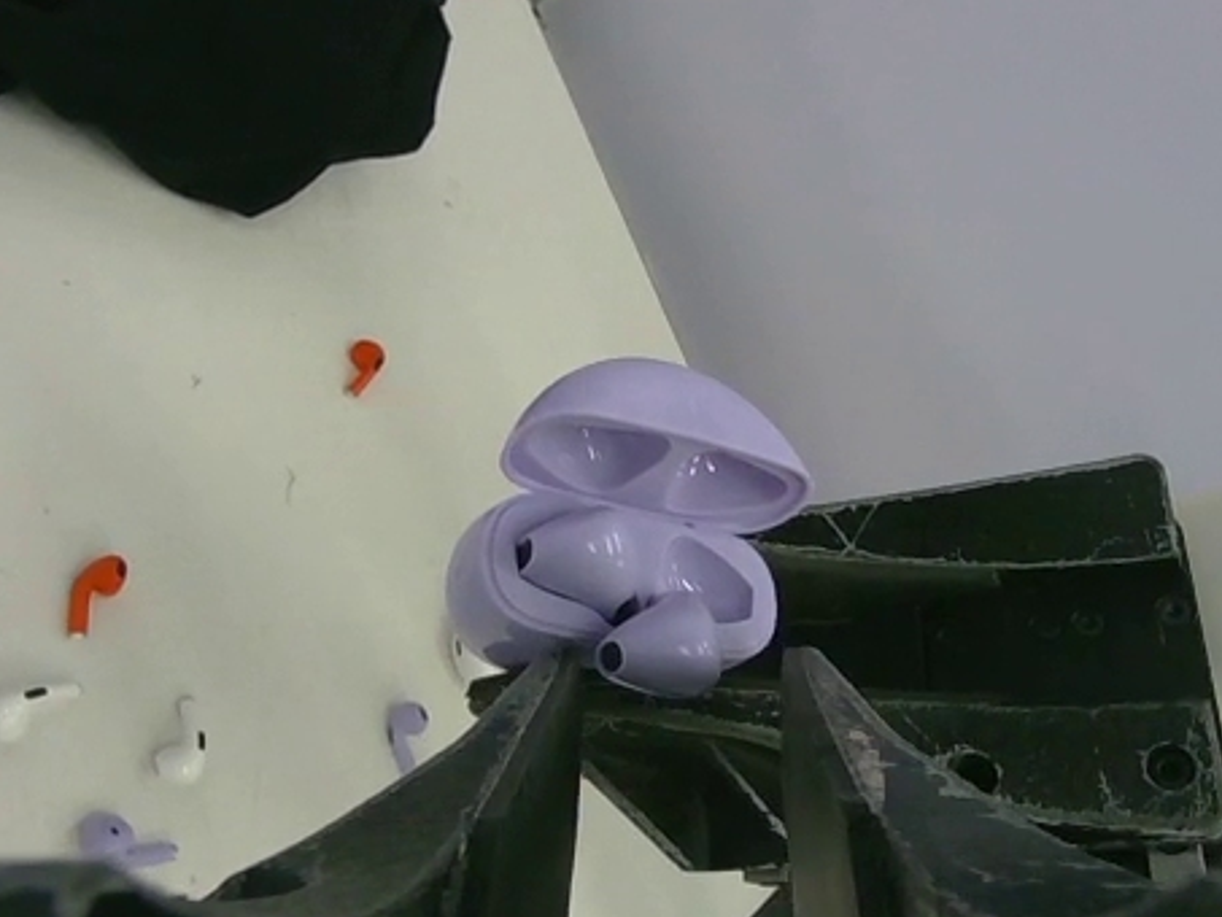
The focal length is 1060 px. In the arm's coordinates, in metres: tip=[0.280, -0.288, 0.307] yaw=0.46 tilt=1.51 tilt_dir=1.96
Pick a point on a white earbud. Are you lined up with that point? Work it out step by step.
White earbud: pixel (9, 710)
Going straight down, the gripper lands at: (676, 670)
Error right in the picture ≈ -0.009 m
Error up in the picture ≈ 0.078 m, after correcting for the viewing angle (in raw pixels, the point is below the landing spot)
Picture right, in the arm's axes = (cos(yaw), sin(yaw)) = (cos(0.46), sin(0.46)) = (0.896, 0.444)
Picture up, in the arm's axes = (-sin(yaw), cos(yaw)) = (-0.444, 0.896)
Move = error right × picture right + error up × picture up = -0.009 × (0.896, 0.444) + 0.078 × (-0.444, 0.896) = (-0.043, 0.066) m
New position = tip + move = (0.280, -0.288) + (-0.043, 0.066) = (0.237, -0.222) m
Length of the move = √((-0.043)² + 0.066²) = 0.079 m
Lined up (within 0.02 m)? 0.079 ≥ 0.02, so no
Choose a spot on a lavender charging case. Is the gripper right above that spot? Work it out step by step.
Lavender charging case: pixel (643, 462)
Going straight down, the gripper lands at: (676, 670)
Error right in the picture ≈ -0.017 m
Error up in the picture ≈ 0.023 m
Picture right, in the arm's axes = (cos(yaw), sin(yaw)) = (cos(0.46), sin(0.46)) = (0.896, 0.444)
Picture up, in the arm's axes = (-sin(yaw), cos(yaw)) = (-0.444, 0.896)
Move = error right × picture right + error up × picture up = -0.017 × (0.896, 0.444) + 0.023 × (-0.444, 0.896) = (-0.025, 0.013) m
New position = tip + move = (0.280, -0.288) + (-0.025, 0.013) = (0.255, -0.275) m
Length of the move = √((-0.025)² + 0.013²) = 0.028 m
Lined up (within 0.02 m)? 0.028 ≥ 0.02, so no
